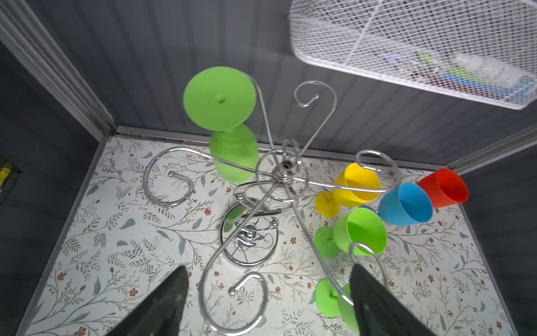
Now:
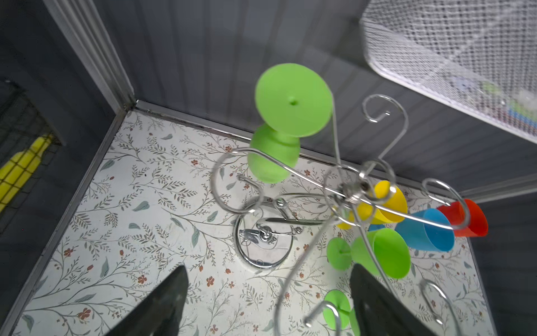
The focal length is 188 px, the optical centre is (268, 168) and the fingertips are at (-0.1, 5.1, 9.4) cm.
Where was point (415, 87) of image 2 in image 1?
[342, 68]
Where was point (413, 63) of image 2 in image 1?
[333, 43]
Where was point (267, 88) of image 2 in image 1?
[195, 92]
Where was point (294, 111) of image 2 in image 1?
[222, 108]
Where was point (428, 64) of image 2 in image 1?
[347, 41]
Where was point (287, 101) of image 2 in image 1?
[215, 100]
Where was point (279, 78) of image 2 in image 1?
[205, 81]
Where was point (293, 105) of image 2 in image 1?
[221, 103]
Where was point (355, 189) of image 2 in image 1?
[281, 169]
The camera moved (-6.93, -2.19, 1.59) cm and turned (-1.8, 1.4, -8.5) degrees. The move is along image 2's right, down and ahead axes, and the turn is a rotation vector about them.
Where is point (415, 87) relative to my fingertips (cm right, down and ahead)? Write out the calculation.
Match in image 1: (342, 68)
Lens distortion: small
Without the rotation = (342, 68) rotated by (1.8, -1.4, 8.5) degrees = (352, 73)
Disparity in x = 352 − 415 = -63 px
Pixels from centre = 352 − 268 = 84 px
Depth = (focal length × move right − pixels from centre × move ahead) / disparity = (188 × (-6.93) − 84 × 1.59) / (-63) = (-1302.84 − 133.56) / (-63) = -1436.4 / (-63) = 22.8 cm
Right of the camera ≈ 17.8 cm
Down from the camera ≈ -9.1 cm
From the fingertips = (right, down, depth) − fingertips = (17.8, -9.1, 22.8) − (-0.1, 5.1, 9.4) = (17.9, -14.2, 13.4) cm
Between the fingers? no
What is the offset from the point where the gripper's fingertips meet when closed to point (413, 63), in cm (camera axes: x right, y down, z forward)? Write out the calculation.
Match in image 1: (333, 43)
Lens distortion: small
Without the rotation = (333, 43) rotated by (1.8, -1.4, 8.5) degrees = (348, 46)
Disparity in x = 348 − 413 = -65 px
Pixels from centre = 348 − 268 = 80 px
Depth = (focal length × move right − pixels from centre × move ahead) / disparity = (188 × (-6.93) − 80 × 1.59) / (-65) = (-1302.84 − 127.2) / (-65) = -1430.04 / (-65) = 22.0 cm
Right of the camera ≈ 17.0 cm
Down from the camera ≈ -11.5 cm
From the fingertips = (right, down, depth) − fingertips = (17.0, -11.5, 22.0) − (-0.1, 5.1, 9.4) = (17.1, -16.6, 12.6) cm
Between the fingers? no
